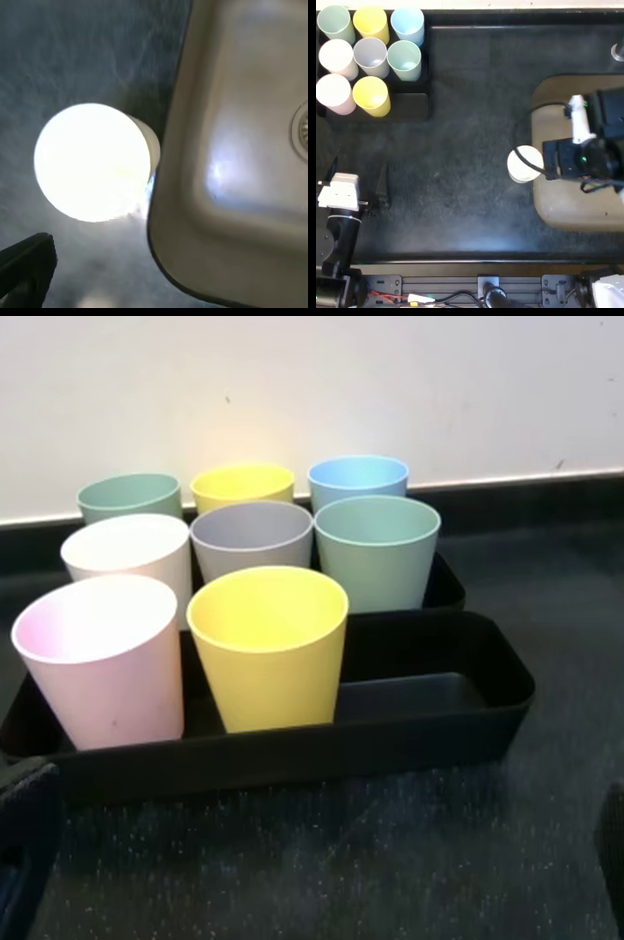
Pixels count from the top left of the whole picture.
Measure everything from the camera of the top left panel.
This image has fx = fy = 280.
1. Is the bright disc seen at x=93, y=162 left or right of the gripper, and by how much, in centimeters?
left 5.9 cm
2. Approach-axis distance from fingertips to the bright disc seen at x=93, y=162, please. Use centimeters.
7.3 cm
